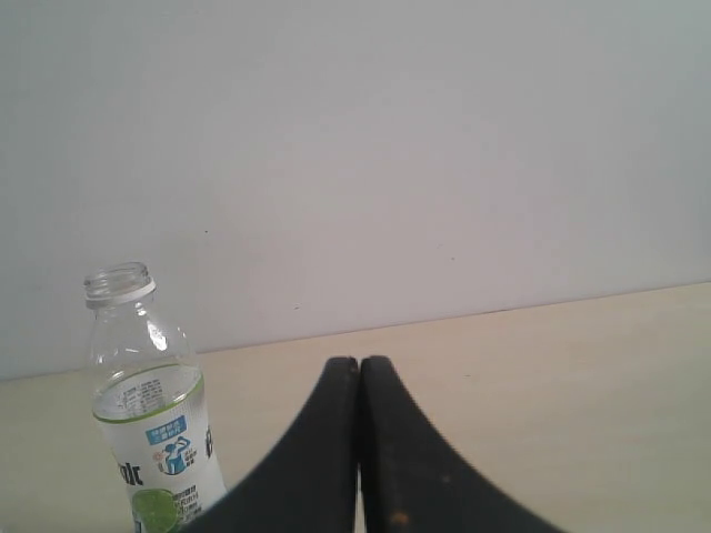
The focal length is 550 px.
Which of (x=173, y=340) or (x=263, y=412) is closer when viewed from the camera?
(x=173, y=340)

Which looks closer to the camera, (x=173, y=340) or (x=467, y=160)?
(x=173, y=340)

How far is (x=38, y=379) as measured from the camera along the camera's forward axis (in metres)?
0.761

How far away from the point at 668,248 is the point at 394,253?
1.174 feet

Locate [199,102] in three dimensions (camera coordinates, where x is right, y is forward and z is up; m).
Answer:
(-0.179, 0.638, 0.165)

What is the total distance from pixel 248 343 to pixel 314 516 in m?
0.713

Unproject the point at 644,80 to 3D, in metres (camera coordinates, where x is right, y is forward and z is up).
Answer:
(0.340, 0.645, 0.192)

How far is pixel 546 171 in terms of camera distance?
2.234ft

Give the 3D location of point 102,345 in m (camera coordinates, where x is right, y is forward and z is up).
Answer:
(-0.156, 0.342, -0.063)

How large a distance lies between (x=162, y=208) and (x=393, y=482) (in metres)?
0.665

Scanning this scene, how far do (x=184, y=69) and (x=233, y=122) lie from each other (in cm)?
7.7

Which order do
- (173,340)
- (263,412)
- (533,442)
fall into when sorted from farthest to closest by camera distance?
(263,412) → (533,442) → (173,340)

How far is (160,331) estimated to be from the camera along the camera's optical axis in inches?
13.95

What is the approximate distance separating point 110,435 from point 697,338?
576 millimetres

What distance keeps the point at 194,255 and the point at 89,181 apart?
15.2 cm

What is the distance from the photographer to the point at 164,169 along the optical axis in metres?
0.665

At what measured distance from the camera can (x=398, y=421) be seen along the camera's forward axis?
85mm

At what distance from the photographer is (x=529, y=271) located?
72.9 cm

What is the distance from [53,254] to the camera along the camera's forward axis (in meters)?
0.701

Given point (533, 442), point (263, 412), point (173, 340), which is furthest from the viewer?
point (263, 412)

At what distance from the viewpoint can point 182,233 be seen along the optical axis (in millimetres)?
696

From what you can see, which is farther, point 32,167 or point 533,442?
point 32,167

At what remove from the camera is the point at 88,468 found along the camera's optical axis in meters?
0.547
